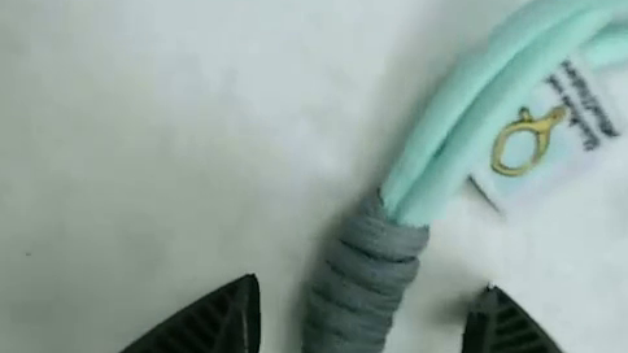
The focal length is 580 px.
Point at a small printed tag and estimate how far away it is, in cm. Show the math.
Position in the image: (570, 121)
Edges: (485, 195), (602, 89)
Size in the image = √((602 - 485)² + (195 - 89)²) = 158 px
Physical size ≈ 2.8 cm
Depth = focal length · physical size / size in the image = 580 · 2.8 / 158 = 10.3 cm
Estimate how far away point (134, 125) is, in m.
0.12
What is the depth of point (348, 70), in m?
0.11
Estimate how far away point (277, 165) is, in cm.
11.7
